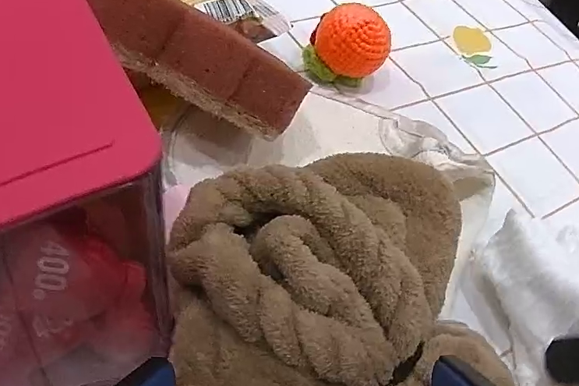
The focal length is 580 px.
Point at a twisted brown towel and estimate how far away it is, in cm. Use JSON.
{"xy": [302, 269], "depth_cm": 17.7}
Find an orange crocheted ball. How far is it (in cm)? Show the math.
Pixel: (351, 41)
Edge pixels: (325, 13), (380, 68)
Apparent span = sqrt((380 - 325)**2 + (68 - 13)**2) = 78 px
Real span ~ 4.3 cm
Distance = focal length * real span / apparent span = 580 * 4.3 / 78 = 32.0 cm
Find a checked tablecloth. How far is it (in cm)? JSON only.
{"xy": [533, 83], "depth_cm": 36.6}
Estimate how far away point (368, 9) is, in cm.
30.8
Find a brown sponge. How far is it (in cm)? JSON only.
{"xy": [199, 45], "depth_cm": 22.4}
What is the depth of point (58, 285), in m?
0.15
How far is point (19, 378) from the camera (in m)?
0.17
